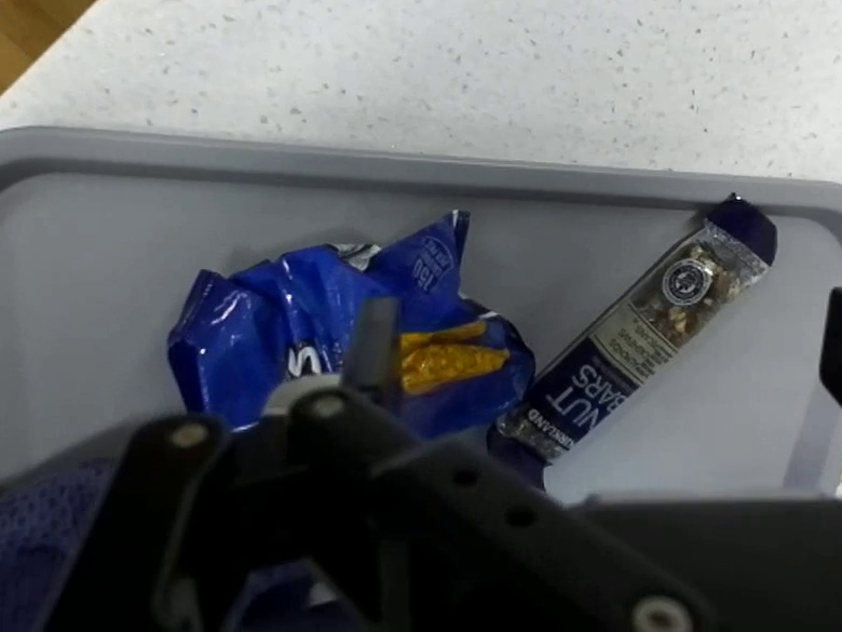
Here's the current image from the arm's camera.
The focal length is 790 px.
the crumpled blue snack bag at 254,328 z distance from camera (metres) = 0.28
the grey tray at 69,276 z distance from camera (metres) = 0.31
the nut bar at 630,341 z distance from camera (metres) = 0.34
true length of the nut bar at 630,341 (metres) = 0.14
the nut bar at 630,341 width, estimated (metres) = 0.03
